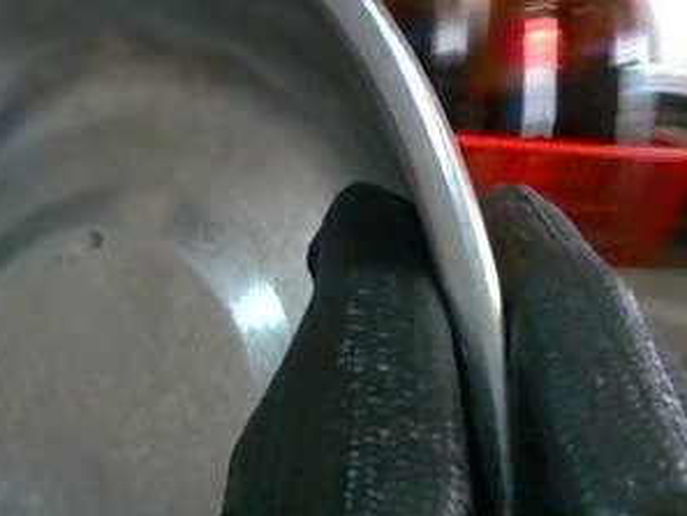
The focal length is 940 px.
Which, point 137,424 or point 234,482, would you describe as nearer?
point 234,482

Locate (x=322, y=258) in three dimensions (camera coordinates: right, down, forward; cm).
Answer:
(-0.2, 0.0, 8.0)

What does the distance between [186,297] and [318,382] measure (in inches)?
2.99

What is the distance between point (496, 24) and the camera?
59.9 centimetres

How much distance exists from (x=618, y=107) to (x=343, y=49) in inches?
21.41

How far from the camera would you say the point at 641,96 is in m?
0.596

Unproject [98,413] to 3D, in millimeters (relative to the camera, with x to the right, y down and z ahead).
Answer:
(-36, 22, 143)

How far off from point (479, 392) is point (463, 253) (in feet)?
0.035

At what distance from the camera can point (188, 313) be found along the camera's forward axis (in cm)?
13.8

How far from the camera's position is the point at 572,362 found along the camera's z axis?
0.219 feet

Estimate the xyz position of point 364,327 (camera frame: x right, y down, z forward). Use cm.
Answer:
(0.2, 0.5, 6.9)

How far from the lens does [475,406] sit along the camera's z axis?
70 millimetres

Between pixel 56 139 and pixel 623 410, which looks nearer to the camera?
pixel 623 410

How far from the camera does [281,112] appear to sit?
0.422ft

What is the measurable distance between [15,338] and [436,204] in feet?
0.343

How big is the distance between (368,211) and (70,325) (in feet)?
0.270

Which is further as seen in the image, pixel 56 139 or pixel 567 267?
pixel 56 139

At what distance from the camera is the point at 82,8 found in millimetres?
142

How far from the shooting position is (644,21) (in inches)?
23.54

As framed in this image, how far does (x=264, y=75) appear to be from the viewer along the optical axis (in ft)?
0.423

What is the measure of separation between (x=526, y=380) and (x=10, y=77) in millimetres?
119
